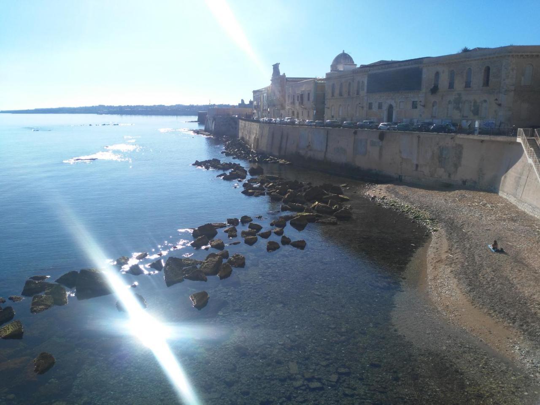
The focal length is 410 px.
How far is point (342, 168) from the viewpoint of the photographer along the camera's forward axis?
42.6 metres

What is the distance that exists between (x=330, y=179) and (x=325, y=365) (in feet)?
98.6

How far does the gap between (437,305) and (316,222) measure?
12037 mm

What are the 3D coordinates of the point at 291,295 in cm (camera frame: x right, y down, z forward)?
(86, 369, 1617)

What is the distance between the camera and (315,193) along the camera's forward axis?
1272 inches

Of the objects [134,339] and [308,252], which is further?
[308,252]

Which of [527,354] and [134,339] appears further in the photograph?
[134,339]

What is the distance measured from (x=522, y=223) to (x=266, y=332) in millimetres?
14650

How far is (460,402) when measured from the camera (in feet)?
33.3

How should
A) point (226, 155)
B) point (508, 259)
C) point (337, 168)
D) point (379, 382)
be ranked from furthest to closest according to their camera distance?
point (226, 155)
point (337, 168)
point (508, 259)
point (379, 382)

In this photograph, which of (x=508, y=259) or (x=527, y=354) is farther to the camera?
(x=508, y=259)

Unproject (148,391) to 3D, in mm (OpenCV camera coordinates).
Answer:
(-3346, 5189, 11258)

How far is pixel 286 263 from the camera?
64.2 ft

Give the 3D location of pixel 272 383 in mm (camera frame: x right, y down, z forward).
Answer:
(64, 4974, 11242)

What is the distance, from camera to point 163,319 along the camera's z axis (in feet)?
49.1

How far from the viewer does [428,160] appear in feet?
107

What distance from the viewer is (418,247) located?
20922 mm

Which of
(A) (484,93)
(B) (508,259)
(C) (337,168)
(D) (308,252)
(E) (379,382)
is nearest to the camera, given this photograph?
(E) (379,382)

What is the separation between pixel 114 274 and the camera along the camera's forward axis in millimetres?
18766

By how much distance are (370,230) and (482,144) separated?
36.1ft

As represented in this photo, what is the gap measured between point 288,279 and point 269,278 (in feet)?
2.72

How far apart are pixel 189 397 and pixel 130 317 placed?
17.4 ft

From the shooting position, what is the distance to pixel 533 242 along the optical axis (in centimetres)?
1789
